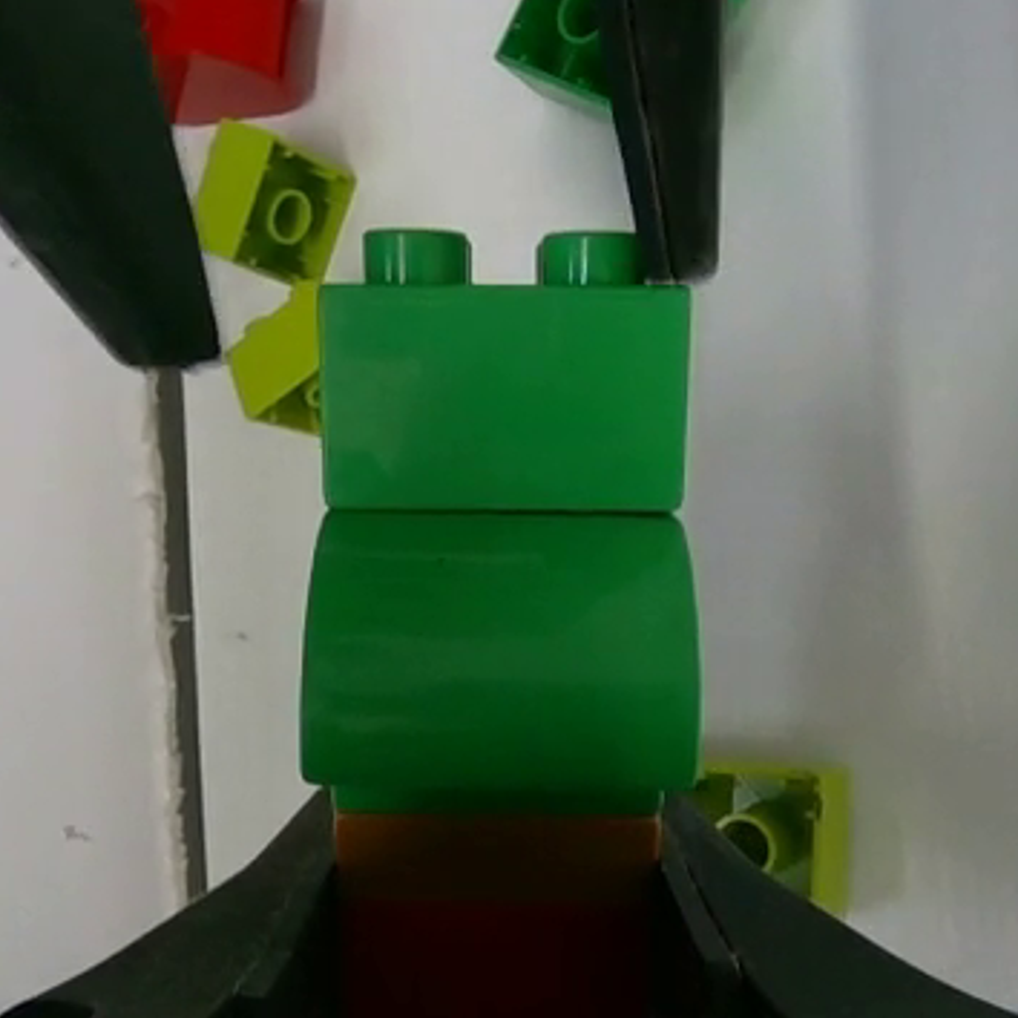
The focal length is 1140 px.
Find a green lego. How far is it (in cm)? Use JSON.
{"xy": [271, 199], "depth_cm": 27.4}
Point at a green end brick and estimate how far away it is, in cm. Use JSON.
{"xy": [550, 41], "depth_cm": 24.0}
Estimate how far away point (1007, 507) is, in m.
0.21
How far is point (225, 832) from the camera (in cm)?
31.1
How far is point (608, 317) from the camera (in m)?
0.10
